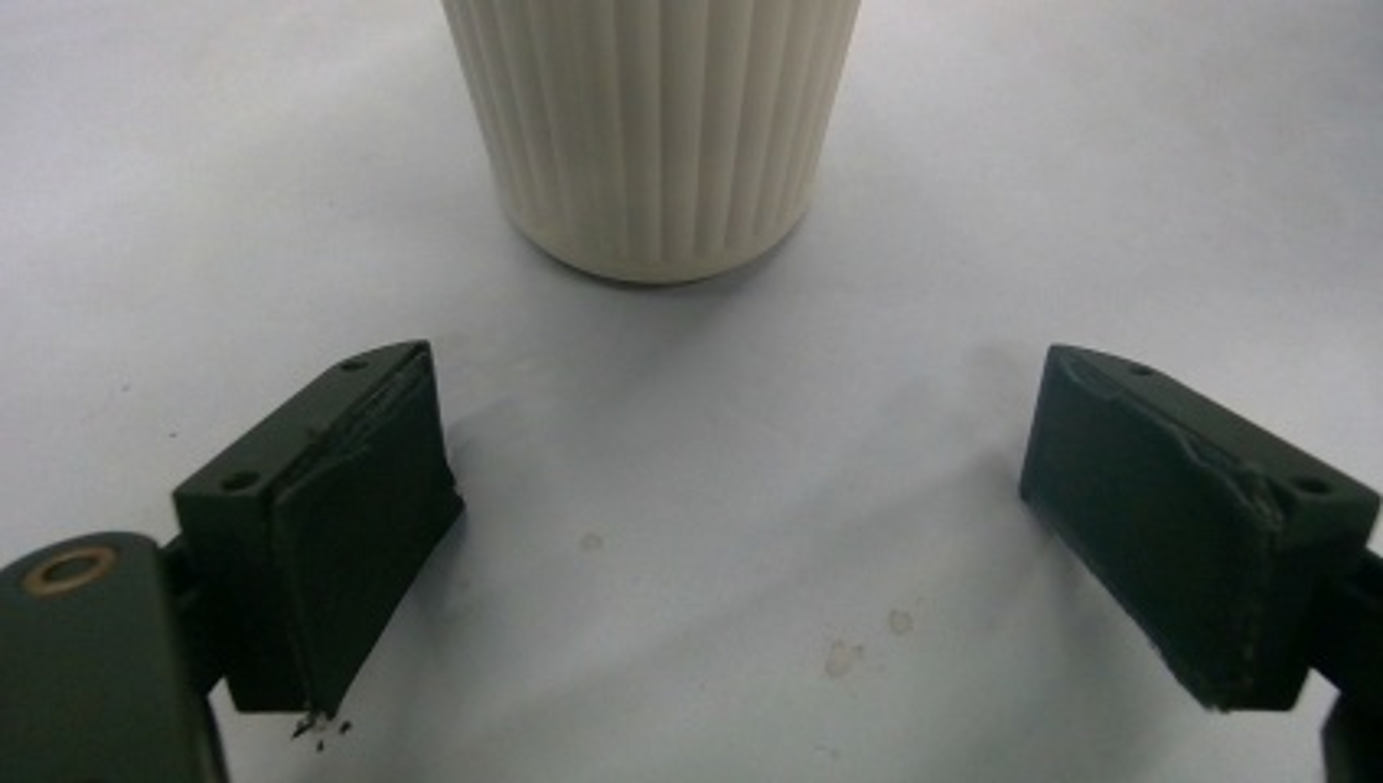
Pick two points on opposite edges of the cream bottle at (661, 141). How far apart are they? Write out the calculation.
True size ≈ 5.0 cm
Edges: (484, 141), (823, 141)
Size in pixels = 823 - 484 = 339 px
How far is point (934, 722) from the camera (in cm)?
8.9
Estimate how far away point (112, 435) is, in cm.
10.3
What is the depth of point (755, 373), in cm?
11.0
